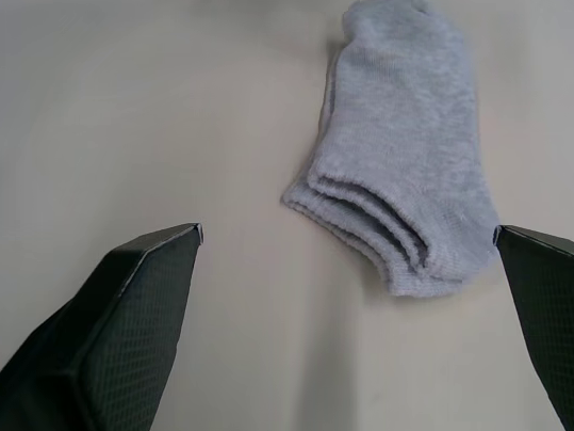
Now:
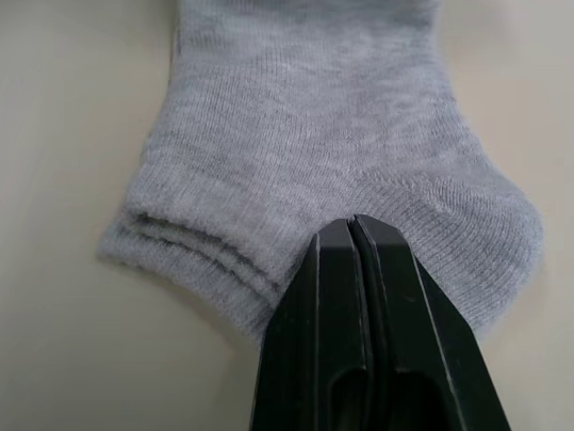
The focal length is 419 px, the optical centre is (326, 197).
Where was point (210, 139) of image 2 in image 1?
[348, 158]
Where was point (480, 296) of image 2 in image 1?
[479, 266]
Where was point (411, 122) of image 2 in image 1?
[456, 172]
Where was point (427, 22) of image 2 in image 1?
[475, 118]
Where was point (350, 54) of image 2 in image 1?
[427, 128]
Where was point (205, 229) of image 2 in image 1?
[344, 201]
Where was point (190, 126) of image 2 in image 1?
[339, 149]
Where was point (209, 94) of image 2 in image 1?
[349, 135]
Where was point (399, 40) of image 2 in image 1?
[457, 124]
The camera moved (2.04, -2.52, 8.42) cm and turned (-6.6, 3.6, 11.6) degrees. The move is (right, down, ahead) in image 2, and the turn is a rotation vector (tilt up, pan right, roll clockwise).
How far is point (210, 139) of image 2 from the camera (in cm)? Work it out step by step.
Same point in image 1: (348, 158)
Lens distortion: small
Corrected for the turn = (348, 158) rotated by (6.6, -3.6, -11.6) degrees = (309, 108)
Shift in x = 309 - 210 = 99 px
Pixels from centre = 309 - 326 = -17 px
Depth = (focal length * move right - pixels from centre * move ahead) / shift = (419 * 2.04 - (-17) * 8.42) / 99 = (854.76 - (-143.14)) / 99 = 997.9 / 99 = 10.1 cm
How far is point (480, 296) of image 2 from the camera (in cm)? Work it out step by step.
Same point in image 1: (479, 266)
Lens distortion: small
Corrected for the turn = (479, 266) rotated by (6.6, -3.6, -11.6) degrees = (454, 188)
Shift in y = 188 - 296 = -108 px
Pixels from centre = 188 - 197 = -9 px
Depth = (focal length * move down - pixels from centre * move ahead) / shift = (419 * (-2.52) - (-9) * 8.42) / (-108) = (-1055.88 - (-75.78)) / (-108) = -980.1 / (-108) = 9.1 cm
